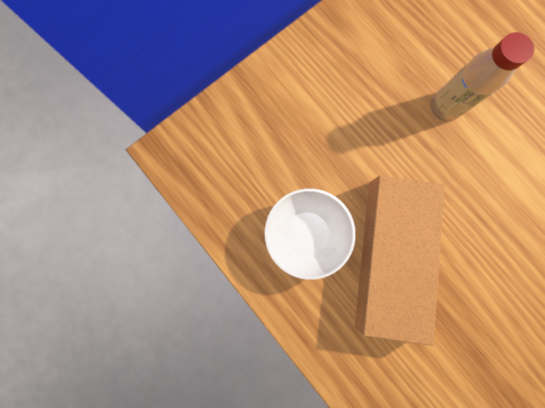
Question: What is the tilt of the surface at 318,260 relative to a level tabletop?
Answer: Approximately 38 deg

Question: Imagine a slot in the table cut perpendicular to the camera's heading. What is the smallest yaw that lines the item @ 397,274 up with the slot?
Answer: Approximately 82 deg

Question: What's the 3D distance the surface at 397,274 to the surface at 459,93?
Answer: Approximately 21.0 cm

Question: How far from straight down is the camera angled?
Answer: Approximately 8 deg

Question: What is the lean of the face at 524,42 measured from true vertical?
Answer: Approximately 90 deg

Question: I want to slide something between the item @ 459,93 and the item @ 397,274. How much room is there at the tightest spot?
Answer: Approximately 9.2 cm

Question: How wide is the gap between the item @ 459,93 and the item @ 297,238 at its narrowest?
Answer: Approximately 17.4 cm

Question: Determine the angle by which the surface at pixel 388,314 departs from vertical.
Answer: Approximately 90 deg

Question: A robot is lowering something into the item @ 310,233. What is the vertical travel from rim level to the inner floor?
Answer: Approximately 3.4 cm

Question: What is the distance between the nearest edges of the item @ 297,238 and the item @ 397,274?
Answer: Approximately 1.9 cm

